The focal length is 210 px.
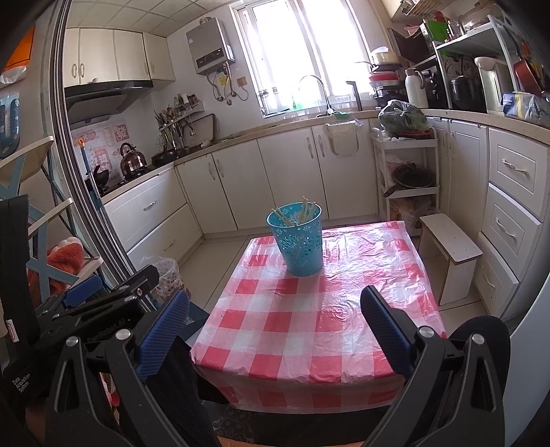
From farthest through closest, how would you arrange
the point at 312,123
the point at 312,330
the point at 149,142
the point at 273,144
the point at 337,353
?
1. the point at 149,142
2. the point at 273,144
3. the point at 312,123
4. the point at 312,330
5. the point at 337,353

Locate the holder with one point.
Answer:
(297, 241)

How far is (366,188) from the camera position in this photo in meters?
1.30

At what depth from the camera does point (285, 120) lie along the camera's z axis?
1678 mm

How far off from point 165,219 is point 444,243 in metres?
1.71

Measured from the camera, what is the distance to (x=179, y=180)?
5.242 feet

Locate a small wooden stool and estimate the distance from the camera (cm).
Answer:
(450, 248), 63.5 cm

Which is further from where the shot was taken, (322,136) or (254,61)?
(254,61)

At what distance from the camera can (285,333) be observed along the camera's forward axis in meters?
0.39

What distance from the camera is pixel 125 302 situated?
0.09 meters

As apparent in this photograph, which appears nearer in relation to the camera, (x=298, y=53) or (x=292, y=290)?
(x=292, y=290)

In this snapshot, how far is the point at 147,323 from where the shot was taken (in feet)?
0.25

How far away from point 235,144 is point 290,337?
130.4 cm

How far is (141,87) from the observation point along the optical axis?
1.15m

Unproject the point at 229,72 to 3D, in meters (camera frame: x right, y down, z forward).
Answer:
(-0.405, -1.414, 1.471)

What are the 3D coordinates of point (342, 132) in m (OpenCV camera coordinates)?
(0.373, -0.540, 1.040)

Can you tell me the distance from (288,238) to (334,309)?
0.19 m

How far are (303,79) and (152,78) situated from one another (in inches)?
55.06

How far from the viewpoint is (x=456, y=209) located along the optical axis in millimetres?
796

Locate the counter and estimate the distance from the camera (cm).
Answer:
(246, 135), 131.8 cm
